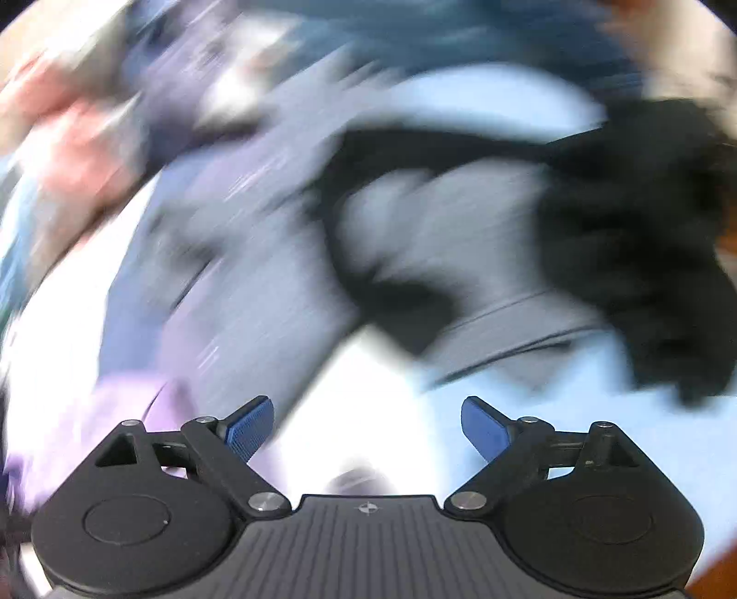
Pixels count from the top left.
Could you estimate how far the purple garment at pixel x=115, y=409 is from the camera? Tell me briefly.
The camera is separated from the purple garment at pixel x=115, y=409 by 316 mm.

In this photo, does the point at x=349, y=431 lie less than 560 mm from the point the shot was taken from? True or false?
true

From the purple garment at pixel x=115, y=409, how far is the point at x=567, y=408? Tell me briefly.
distance from the purple garment at pixel x=115, y=409 to the point at x=567, y=408 is roughly 469 mm

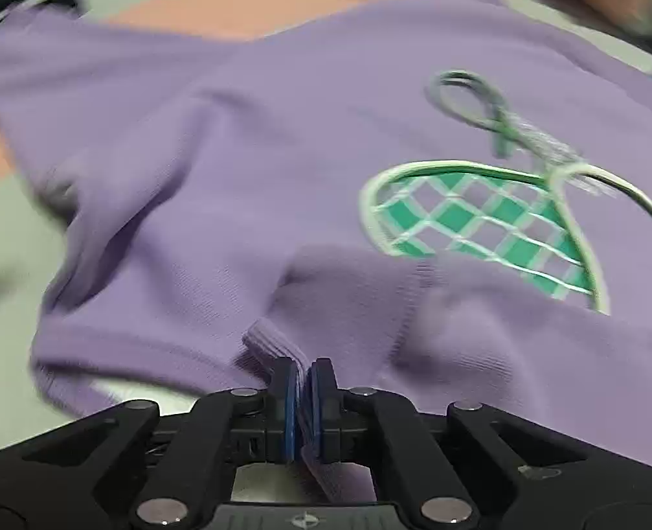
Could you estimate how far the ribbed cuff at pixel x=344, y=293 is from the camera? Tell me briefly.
The camera is separated from the ribbed cuff at pixel x=344, y=293 by 159 mm.

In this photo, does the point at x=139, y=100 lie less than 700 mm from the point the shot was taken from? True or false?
true

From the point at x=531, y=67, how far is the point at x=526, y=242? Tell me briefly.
distance from the point at x=531, y=67 to the point at x=526, y=242 is roughly 207 mm

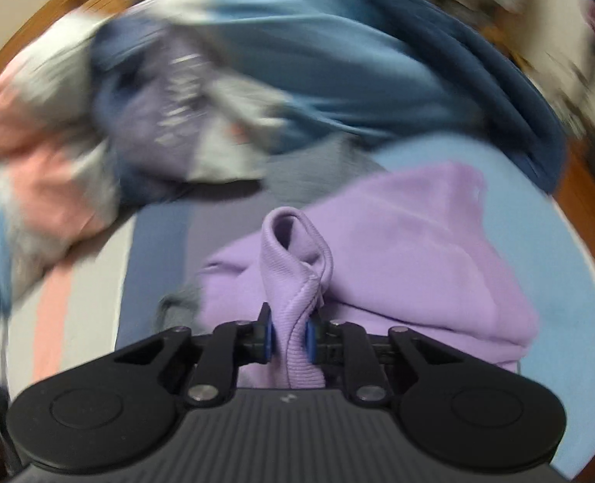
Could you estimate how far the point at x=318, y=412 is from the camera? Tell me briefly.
The camera is separated from the point at x=318, y=412 by 54 mm.

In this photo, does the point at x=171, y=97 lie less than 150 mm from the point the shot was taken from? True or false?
false

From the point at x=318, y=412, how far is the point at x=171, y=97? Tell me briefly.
distance from the point at x=318, y=412 to the point at x=171, y=97 is roughly 431 mm

